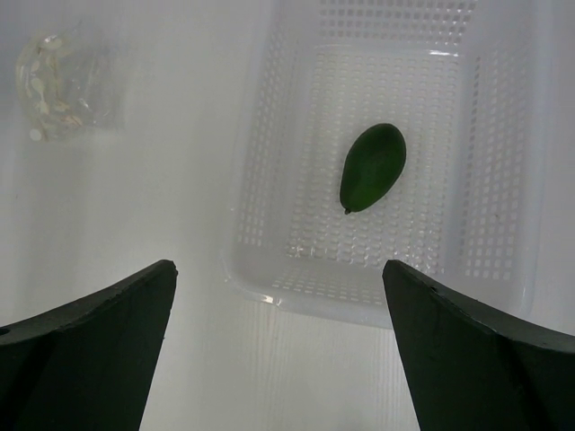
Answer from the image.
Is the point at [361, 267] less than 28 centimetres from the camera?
no
